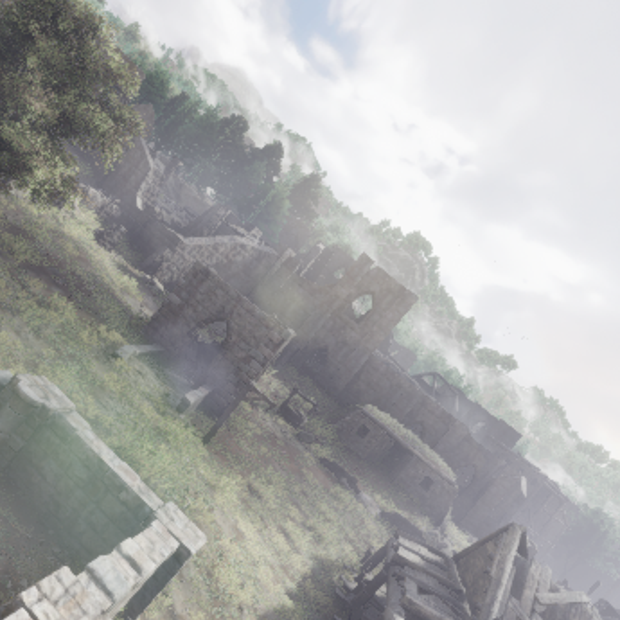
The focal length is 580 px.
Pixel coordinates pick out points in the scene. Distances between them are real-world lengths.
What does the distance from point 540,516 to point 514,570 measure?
192 ft

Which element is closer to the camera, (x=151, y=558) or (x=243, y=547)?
(x=151, y=558)

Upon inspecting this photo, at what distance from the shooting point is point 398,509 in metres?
37.0

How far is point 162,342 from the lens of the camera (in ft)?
93.4

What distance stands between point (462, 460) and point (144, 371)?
33088 millimetres

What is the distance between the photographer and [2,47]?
18.9 metres

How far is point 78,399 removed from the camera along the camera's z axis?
18.2 m

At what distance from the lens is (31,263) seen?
2447cm

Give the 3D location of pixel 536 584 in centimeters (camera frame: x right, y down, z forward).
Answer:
(762, 945, 2034)

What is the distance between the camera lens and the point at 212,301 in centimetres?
2851

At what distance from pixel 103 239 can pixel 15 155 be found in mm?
20764

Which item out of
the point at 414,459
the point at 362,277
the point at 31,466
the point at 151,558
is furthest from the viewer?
the point at 362,277

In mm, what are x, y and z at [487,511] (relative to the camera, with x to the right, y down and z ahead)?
(14098, 16379, 47854)

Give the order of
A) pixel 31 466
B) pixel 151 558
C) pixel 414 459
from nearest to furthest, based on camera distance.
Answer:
pixel 151 558 → pixel 31 466 → pixel 414 459

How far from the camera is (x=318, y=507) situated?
29145mm

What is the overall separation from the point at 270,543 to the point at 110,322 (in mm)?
11629

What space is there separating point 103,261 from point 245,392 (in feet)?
51.7

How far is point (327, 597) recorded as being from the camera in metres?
21.4

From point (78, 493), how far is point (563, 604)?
16.8 m

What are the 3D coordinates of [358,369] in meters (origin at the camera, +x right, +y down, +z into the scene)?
(3.79, 5.03, 48.60)

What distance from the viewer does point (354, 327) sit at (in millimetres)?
49019

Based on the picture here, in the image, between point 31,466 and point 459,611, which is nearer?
point 31,466
